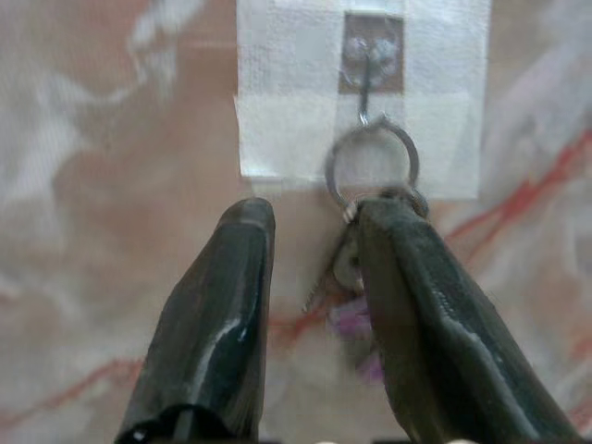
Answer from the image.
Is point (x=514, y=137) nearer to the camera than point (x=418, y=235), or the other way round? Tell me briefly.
Measured from the camera, the closer of point (x=418, y=235) and point (x=514, y=137) is point (x=418, y=235).

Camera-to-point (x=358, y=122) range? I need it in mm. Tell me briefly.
Along the camera's viewing axis, point (x=358, y=122) is 124 mm out.

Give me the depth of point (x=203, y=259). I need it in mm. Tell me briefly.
Relative to the camera, point (x=203, y=259) sits at a depth of 78 mm.

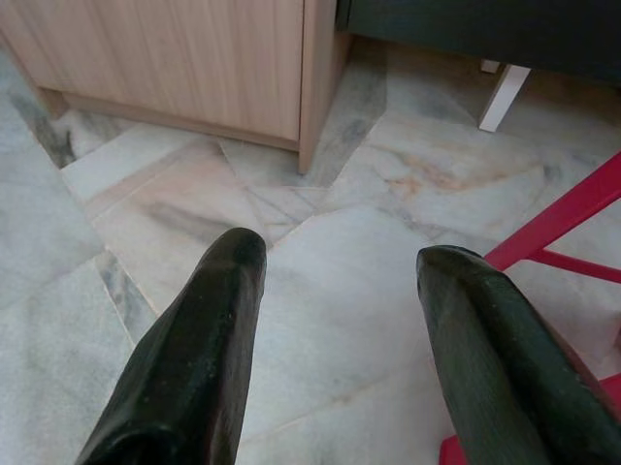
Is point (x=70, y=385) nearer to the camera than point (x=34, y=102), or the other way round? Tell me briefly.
Measured from the camera, the closer of point (x=34, y=102) and point (x=70, y=385) is point (x=70, y=385).

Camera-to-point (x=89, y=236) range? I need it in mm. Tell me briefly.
Along the camera's viewing axis, point (x=89, y=236) is 709 mm out.

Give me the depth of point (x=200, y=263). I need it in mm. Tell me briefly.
Relative to the camera, point (x=200, y=263) sits at a depth of 82 mm.

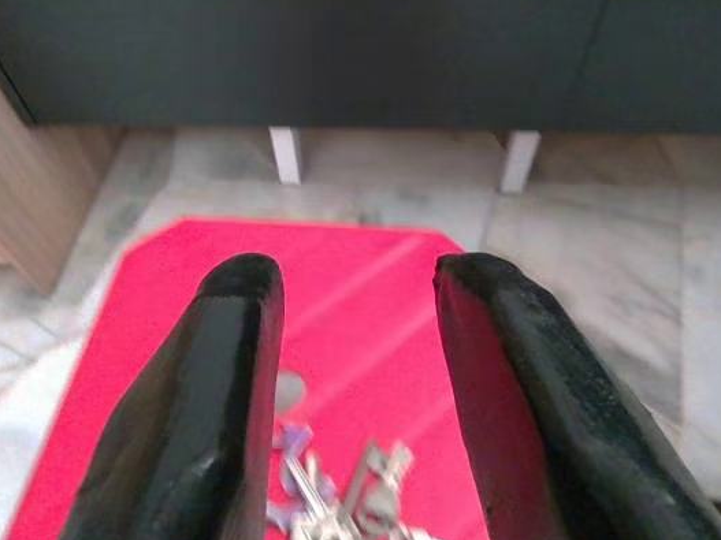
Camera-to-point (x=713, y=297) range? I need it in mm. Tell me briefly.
Along the camera's viewing axis, point (x=713, y=297) is 870 mm out.

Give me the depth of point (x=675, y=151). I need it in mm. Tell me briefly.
Relative to the camera, point (x=675, y=151) sits at a depth of 1027 mm.

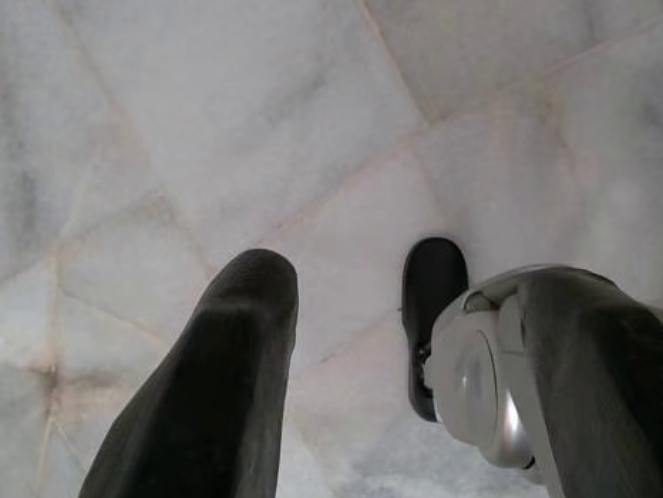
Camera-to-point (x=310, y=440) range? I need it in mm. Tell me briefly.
Along the camera's viewing axis, point (x=310, y=440) is 638 mm out.

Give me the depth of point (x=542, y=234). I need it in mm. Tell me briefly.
Relative to the camera, point (x=542, y=234) sits at a depth of 612 mm.

